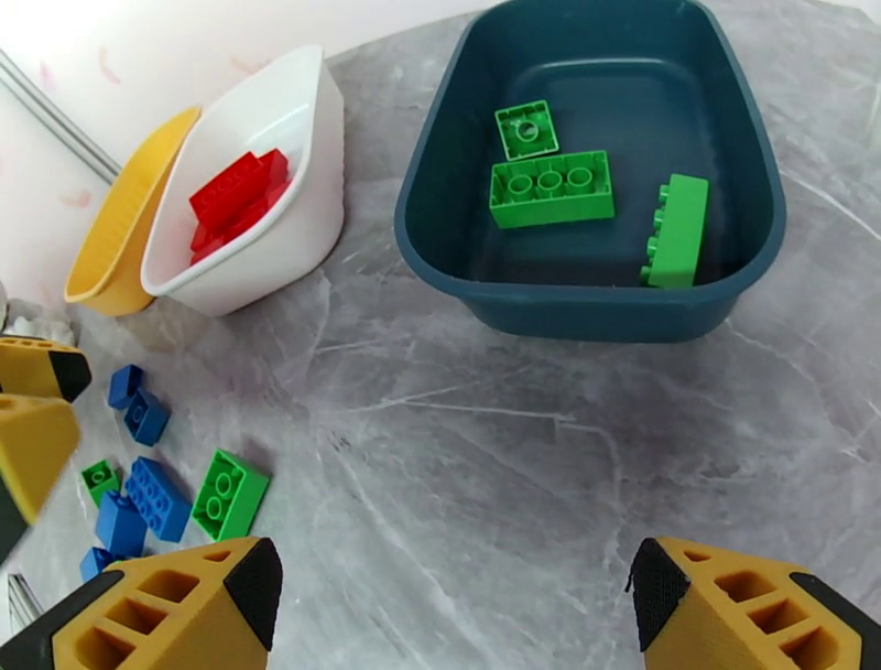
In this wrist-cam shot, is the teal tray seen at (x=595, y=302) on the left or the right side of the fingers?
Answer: Right
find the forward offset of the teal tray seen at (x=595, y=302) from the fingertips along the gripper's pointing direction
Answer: About 3.1 in
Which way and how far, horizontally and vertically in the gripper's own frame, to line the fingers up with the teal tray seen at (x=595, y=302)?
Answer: 1.8 in right, then 1.1 in up
